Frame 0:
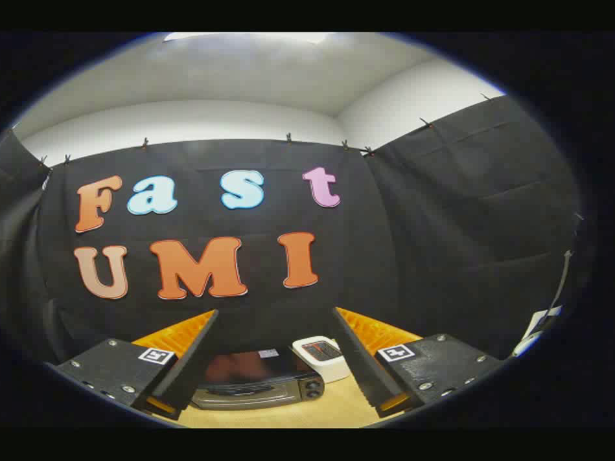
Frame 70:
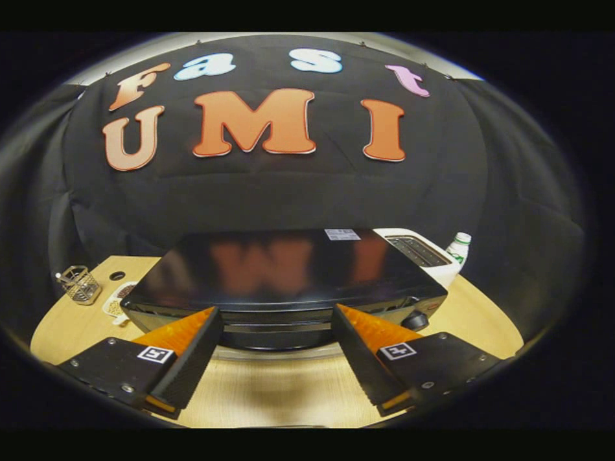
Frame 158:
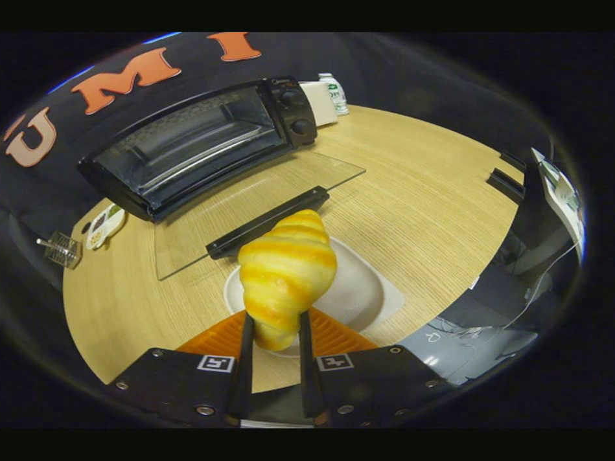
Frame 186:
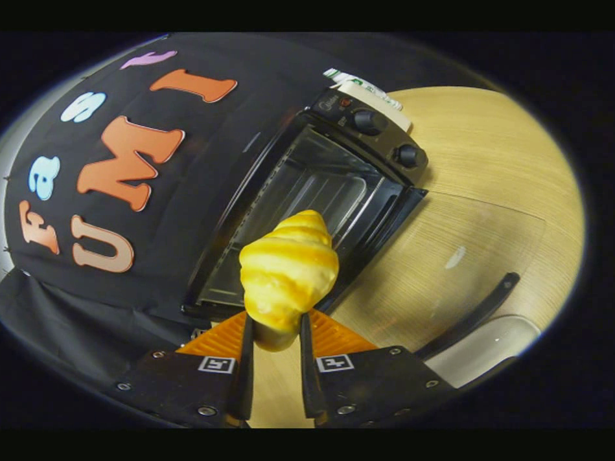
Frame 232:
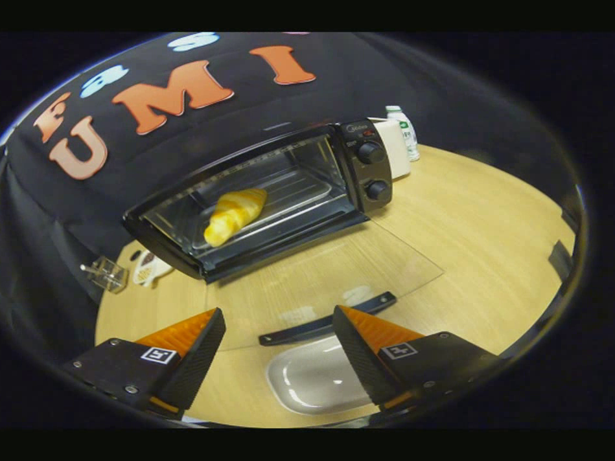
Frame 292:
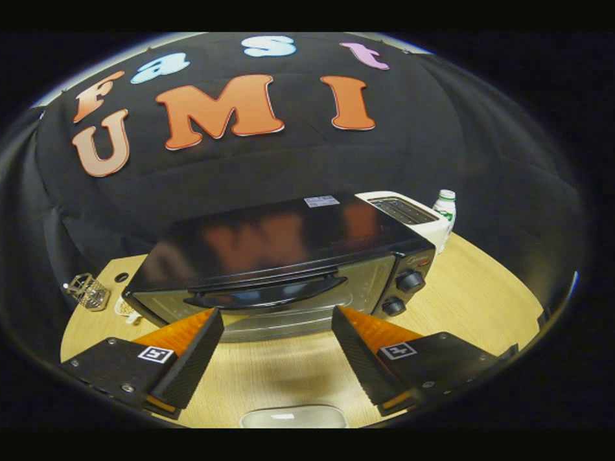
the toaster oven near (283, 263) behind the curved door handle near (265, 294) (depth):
3.1 centimeters.
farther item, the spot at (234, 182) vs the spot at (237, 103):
The spot at (234, 182).
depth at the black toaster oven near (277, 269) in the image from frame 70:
26.3 centimeters.
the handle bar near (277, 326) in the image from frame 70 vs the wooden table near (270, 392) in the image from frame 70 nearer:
The handle bar.
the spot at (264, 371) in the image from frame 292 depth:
25.2 centimeters.
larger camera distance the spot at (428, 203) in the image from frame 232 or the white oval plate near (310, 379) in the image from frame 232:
The spot at (428, 203) in the image from frame 232.
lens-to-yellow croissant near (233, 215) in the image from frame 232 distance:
29.0 centimeters.
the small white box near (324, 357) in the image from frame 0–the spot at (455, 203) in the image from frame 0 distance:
113.3 centimeters.
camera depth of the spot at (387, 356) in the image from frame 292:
7.4 centimeters.
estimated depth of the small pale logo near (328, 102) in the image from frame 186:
16.7 centimeters.
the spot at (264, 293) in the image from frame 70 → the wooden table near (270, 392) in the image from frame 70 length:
20.5 centimeters.
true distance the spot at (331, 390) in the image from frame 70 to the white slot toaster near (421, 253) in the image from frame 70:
40.0 centimeters.
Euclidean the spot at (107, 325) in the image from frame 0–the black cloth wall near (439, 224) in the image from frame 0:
191.6 centimeters.
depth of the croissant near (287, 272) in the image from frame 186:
12.0 centimeters.
